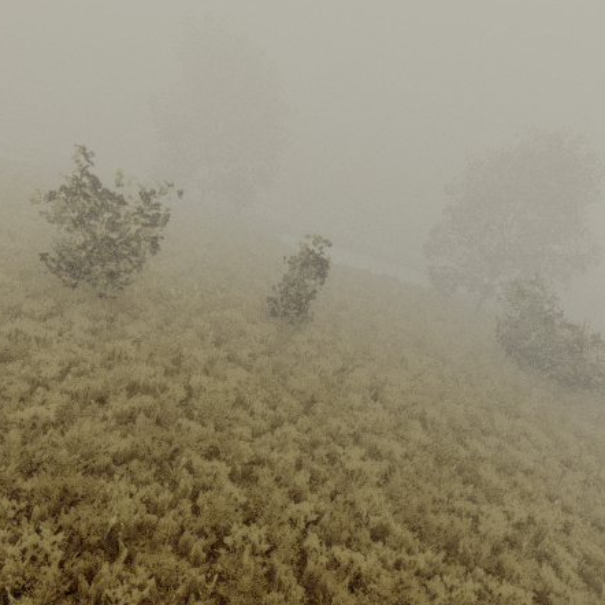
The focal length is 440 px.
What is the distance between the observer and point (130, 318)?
37.9ft

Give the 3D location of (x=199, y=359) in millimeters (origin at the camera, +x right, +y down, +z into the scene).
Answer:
(-2424, 1336, 10329)

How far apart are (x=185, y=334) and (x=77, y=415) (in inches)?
182

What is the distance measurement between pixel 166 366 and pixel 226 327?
3.06 m

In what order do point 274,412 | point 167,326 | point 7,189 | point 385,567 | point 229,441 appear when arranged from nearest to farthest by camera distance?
point 385,567 → point 229,441 → point 274,412 → point 167,326 → point 7,189

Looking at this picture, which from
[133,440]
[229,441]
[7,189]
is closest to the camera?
[133,440]

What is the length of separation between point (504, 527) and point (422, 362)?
8757mm

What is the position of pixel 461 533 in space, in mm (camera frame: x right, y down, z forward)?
(2614, 3785, 7159)

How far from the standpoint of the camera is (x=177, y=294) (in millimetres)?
14940

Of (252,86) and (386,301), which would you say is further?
(252,86)

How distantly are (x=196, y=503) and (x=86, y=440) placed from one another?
1.88 metres

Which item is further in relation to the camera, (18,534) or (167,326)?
(167,326)

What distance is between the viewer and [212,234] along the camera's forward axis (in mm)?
30751

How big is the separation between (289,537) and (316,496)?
1.20 m

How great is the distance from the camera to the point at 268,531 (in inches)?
229

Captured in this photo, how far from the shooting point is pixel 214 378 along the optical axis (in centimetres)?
1062

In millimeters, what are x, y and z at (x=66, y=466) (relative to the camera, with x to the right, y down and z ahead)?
(-3278, 2273, 6158)

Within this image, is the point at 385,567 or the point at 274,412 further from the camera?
the point at 274,412

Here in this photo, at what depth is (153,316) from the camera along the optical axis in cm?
1291

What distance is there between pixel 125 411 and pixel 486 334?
24809 millimetres

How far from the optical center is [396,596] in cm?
560
